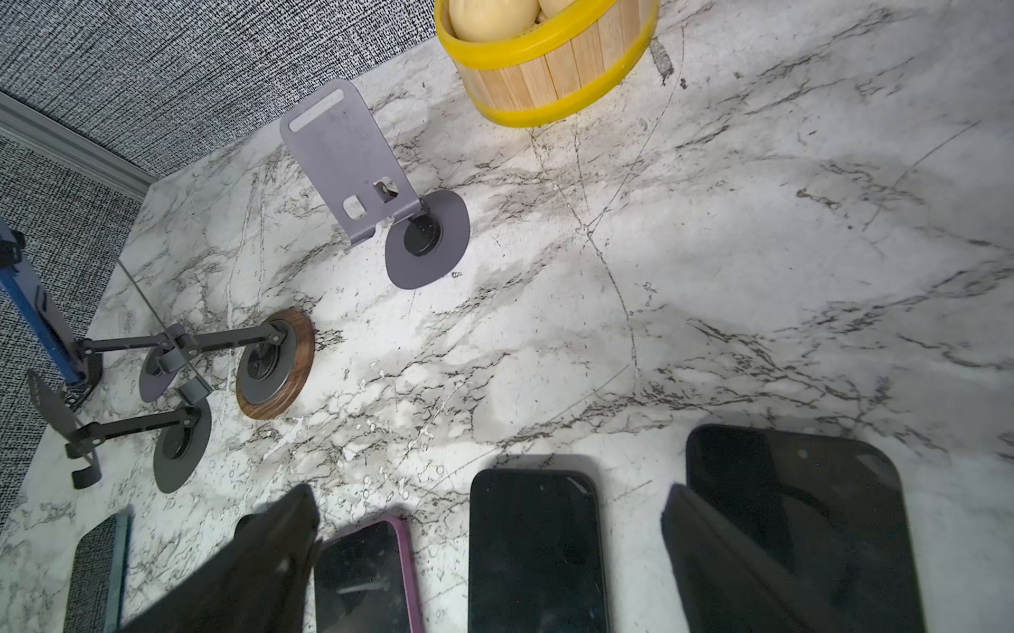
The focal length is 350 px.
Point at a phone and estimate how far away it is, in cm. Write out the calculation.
Position in the image: (536, 578)
Edge pixels: (469, 550), (601, 550)
Size in pixels = 601 - 469 = 132 px
True size: about 7.2 cm
Depth = focal length * true size / size in pixels = 350 * 7.2 / 132 = 19.1 cm
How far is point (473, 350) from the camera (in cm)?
24.5
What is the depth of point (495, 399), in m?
0.23
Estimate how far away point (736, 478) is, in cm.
15.7
